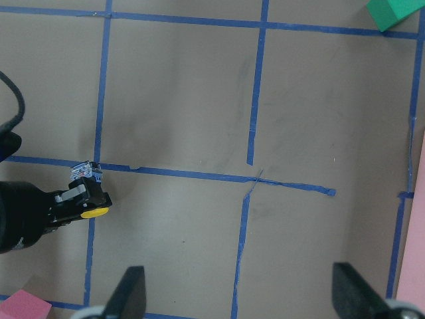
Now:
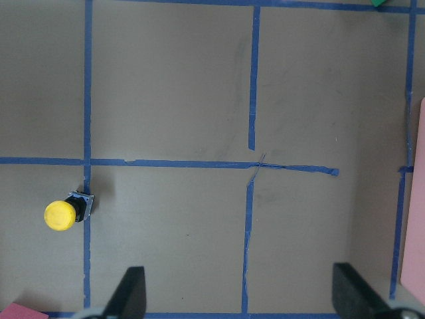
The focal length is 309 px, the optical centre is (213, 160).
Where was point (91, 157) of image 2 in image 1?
[100, 161]
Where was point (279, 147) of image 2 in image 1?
[277, 164]
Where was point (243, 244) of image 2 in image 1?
[236, 256]
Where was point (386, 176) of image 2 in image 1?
[385, 200]
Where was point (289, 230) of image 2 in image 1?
[282, 245]
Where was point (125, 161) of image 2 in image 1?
[130, 167]
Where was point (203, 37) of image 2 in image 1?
[210, 56]
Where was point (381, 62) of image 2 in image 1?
[385, 87]
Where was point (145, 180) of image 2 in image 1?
[147, 186]
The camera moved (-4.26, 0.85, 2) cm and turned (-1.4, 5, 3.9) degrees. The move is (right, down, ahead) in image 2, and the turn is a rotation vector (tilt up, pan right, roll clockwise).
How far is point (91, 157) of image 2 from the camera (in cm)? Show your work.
In image 1: (100, 161)
Lens distortion: small
Without the rotation = (100, 161) rotated by (1.4, -5, -3.9) degrees = (68, 162)
Shift in x = 68 - 91 = -23 px
Pixels from centre = 68 - 213 = -145 px
Depth = (focal length × move right - pixels from centre × move ahead) / shift = (309 × (-4.26) - (-145) × 2) / (-23) = (-1316.34 - (-290)) / (-23) = -1026.34 / (-23) = 44.6 cm
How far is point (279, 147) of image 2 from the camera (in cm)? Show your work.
In image 1: (277, 164)
Lens distortion: small
Without the rotation = (277, 164) rotated by (1.4, -5, -3.9) degrees = (249, 153)
Shift in x = 249 - 279 = -30 px
Pixels from centre = 249 - 213 = 36 px
Depth = (focal length × move right - pixels from centre × move ahead) / shift = (309 × (-4.26) - 36 × 2) / (-30) = (-1316.34 - 72) / (-30) = -1388.34 / (-30) = 46.3 cm
